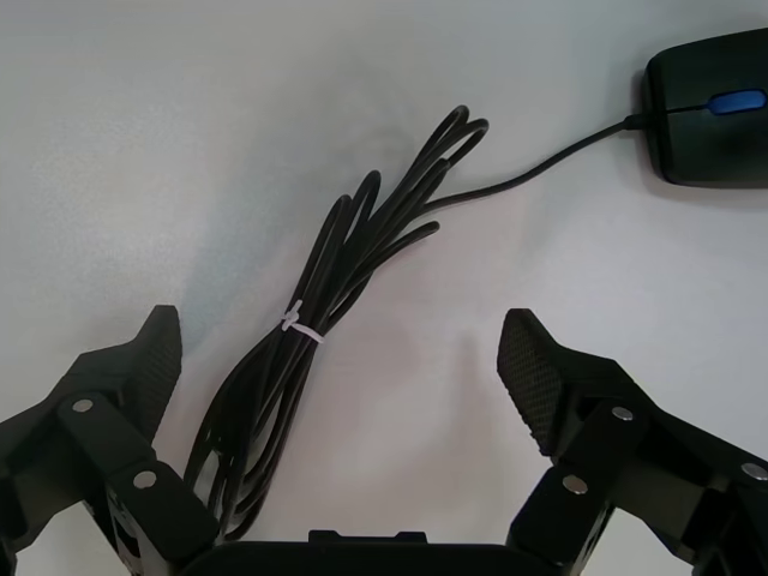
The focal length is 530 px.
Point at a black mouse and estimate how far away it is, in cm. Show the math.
Pixel: (729, 108)
Endpoints: (730, 35), (730, 187)
Span in the image = 187 − 35 = 152 px
Physical span ≈ 5.3 cm
Depth = focal length × physical span ÷ span in the image = 530 × 5.3 ÷ 152 = 18.5 cm
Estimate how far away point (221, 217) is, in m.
0.171
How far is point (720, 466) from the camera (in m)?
0.089
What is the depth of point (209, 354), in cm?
16.9
